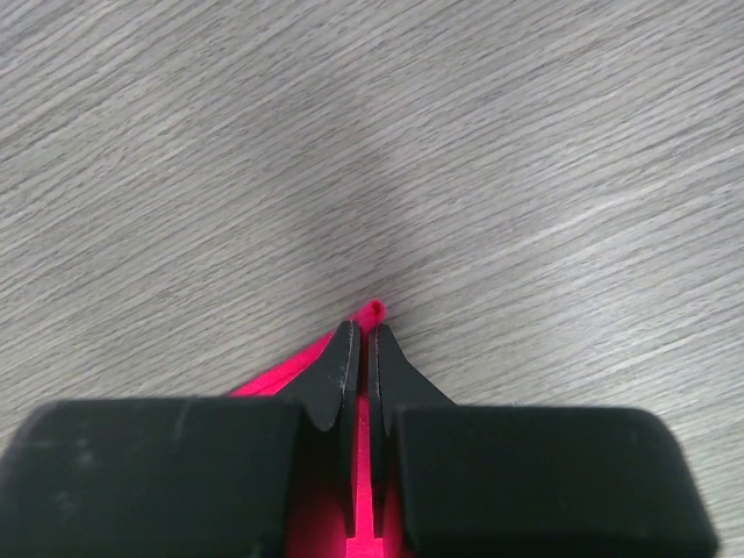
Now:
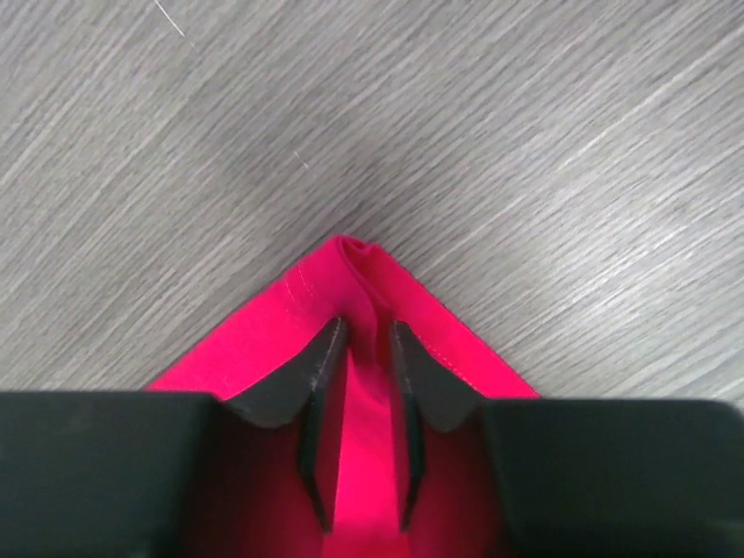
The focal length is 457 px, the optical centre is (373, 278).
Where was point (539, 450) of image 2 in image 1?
on the gripper
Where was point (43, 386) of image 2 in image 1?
out of view
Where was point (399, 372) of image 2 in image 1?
on the gripper
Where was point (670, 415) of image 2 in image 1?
on the gripper
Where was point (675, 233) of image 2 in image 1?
out of view
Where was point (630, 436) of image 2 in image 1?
on the gripper
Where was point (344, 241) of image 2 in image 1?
moved
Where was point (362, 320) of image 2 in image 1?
moved
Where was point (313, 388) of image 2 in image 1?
on the gripper
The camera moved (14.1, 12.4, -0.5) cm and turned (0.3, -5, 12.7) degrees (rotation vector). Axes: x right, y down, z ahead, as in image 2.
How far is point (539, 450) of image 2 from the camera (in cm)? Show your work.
Match in image 1: it moves with the camera, so can't triangulate
Depth by eye ≈ 3.3 cm
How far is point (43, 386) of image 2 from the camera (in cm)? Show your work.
Match in image 1: out of view, so can't triangulate
Depth by eye ≈ 19.0 cm
